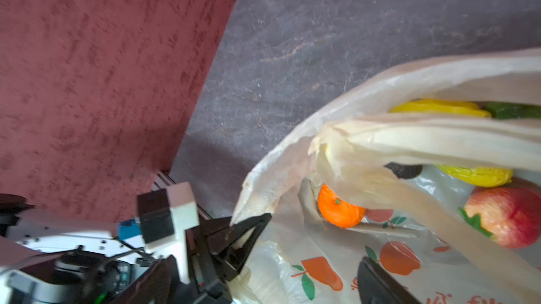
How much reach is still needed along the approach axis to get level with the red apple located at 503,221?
About 97mm.
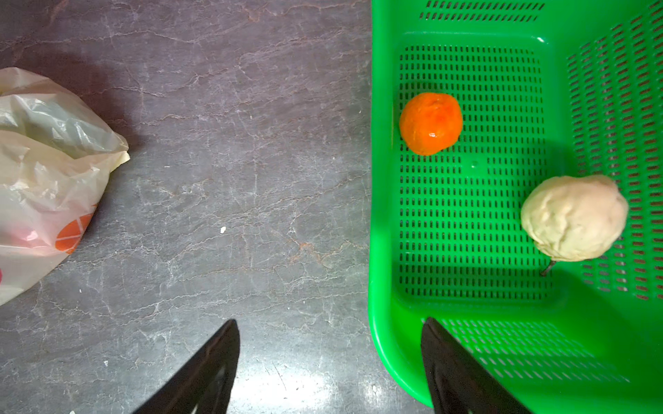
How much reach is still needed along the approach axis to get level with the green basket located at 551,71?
About 246mm.
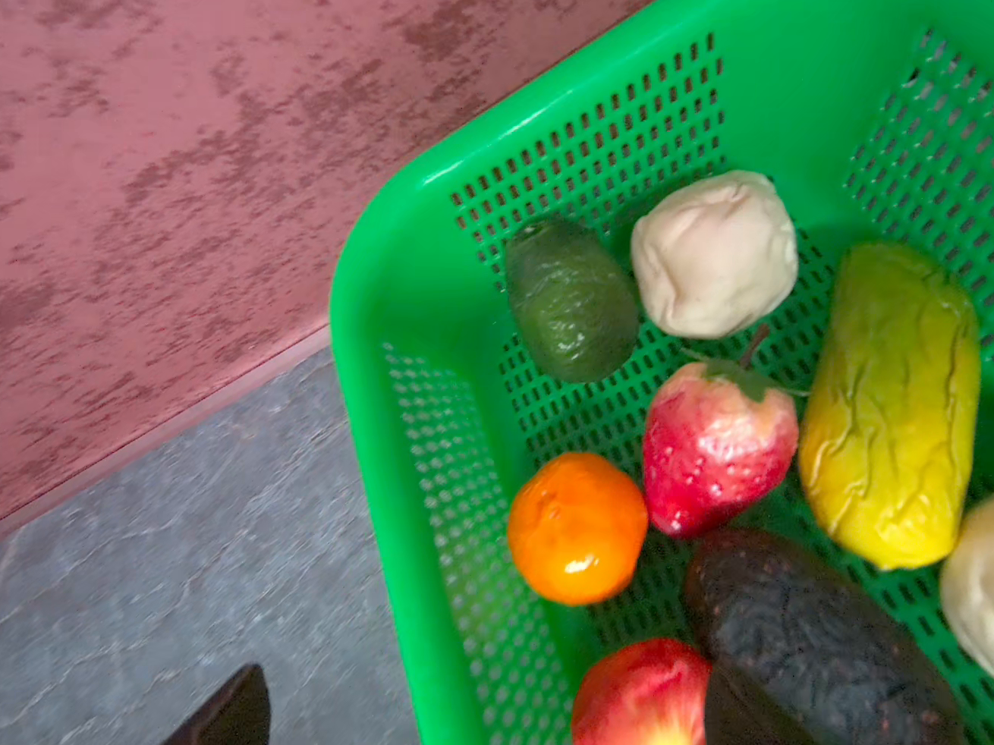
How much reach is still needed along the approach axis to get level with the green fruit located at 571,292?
About 154mm.
